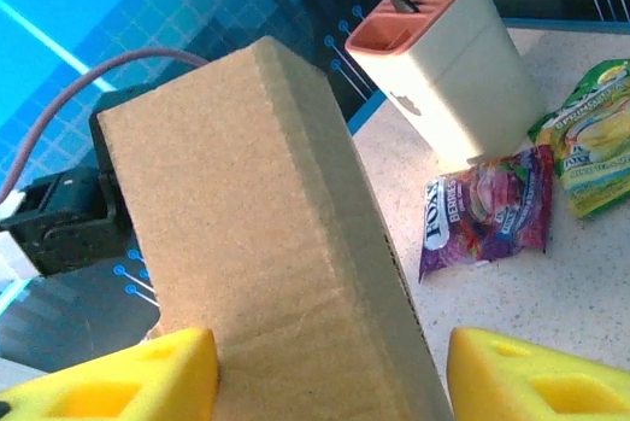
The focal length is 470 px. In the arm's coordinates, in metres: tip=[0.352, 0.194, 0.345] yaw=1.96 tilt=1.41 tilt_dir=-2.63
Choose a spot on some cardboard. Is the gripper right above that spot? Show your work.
Cardboard: pixel (268, 249)
Spot straight below the gripper: (331, 351)
Offset right in the image ≈ -0.002 m
Offset up in the image ≈ 0.015 m
Image right, in the arm's axes = (cos(yaw), sin(yaw)) = (cos(1.96), sin(1.96)) = (-0.379, 0.925)
Image up, in the arm's axes = (-sin(yaw), cos(yaw)) = (-0.925, -0.379)
Move = offset right · image right + offset up · image up = -0.002 · (-0.379, 0.925) + 0.015 · (-0.925, -0.379) = (-0.013, -0.008) m
Target = tip + move = (0.352, 0.194) + (-0.013, -0.008) = (0.339, 0.186) m
Distance to move = √((-0.013)² + (-0.008)²) = 0.015 m
Lined up (within 0.02 m)? 0.015 < 0.02, so yes
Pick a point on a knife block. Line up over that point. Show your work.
Knife block: pixel (447, 63)
Spot straight below the gripper: (331, 351)
Offset right in the image ≈ 0.023 m
Offset up in the image ≈ 0.395 m
Image right, in the arm's axes = (cos(yaw), sin(yaw)) = (cos(1.96), sin(1.96)) = (-0.379, 0.925)
Image up, in the arm's axes = (-sin(yaw), cos(yaw)) = (-0.925, -0.379)
Move = offset right · image right + offset up · image up = 0.023 · (-0.379, 0.925) + 0.395 · (-0.925, -0.379) = (-0.374, -0.128) m
Target = tip + move = (0.352, 0.194) + (-0.374, -0.128) = (-0.022, 0.066) m
Distance to move = √((-0.374)² + (-0.128)²) = 0.395 m
Lined up before the move (within 0.02 m)? 0.395 ≥ 0.02, so no
